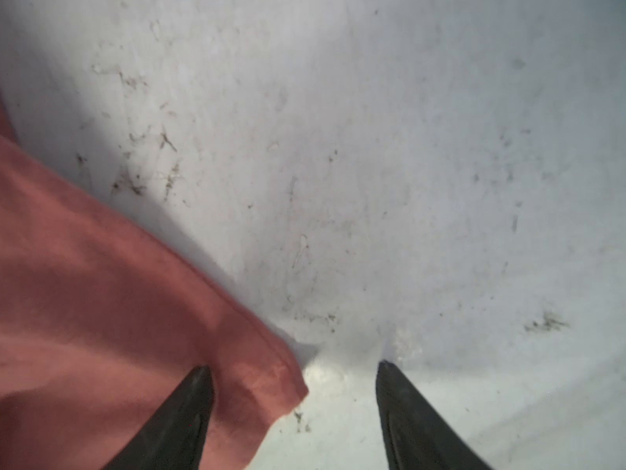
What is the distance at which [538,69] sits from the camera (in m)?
0.09

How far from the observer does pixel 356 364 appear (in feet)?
0.34

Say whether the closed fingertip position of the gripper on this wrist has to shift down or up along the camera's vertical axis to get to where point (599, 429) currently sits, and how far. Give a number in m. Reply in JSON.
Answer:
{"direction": "down", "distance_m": 0.019}

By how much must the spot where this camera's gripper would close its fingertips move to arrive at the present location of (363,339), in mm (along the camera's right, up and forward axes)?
(28, 11, 8)

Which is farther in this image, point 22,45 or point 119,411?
point 119,411

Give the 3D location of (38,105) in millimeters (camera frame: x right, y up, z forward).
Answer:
(-100, 44, 86)

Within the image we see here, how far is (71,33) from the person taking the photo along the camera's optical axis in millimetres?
82

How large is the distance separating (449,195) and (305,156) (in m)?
0.05

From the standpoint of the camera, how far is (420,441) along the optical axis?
0.07 metres

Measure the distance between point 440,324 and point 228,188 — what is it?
0.09m

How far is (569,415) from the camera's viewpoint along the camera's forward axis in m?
0.11

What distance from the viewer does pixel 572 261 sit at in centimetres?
9.7

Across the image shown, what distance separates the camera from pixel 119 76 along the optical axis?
85mm

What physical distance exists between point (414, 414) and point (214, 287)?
7.4cm

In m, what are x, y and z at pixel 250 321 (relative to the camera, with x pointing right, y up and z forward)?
(-0.025, -0.031, 0.101)

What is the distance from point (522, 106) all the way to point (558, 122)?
12 millimetres

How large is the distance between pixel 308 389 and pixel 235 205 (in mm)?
74

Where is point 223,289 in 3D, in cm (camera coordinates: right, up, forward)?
(-3.5, -2.0, 10.0)

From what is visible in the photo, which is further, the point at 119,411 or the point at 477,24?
the point at 119,411

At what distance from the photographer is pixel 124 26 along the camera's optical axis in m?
0.08

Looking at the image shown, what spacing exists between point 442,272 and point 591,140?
0.06 meters

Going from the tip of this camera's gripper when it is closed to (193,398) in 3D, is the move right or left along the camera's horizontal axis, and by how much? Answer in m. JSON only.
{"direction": "left", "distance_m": 0.028}

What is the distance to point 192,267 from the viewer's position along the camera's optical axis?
9.7cm

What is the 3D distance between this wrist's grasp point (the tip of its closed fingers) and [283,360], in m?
0.009
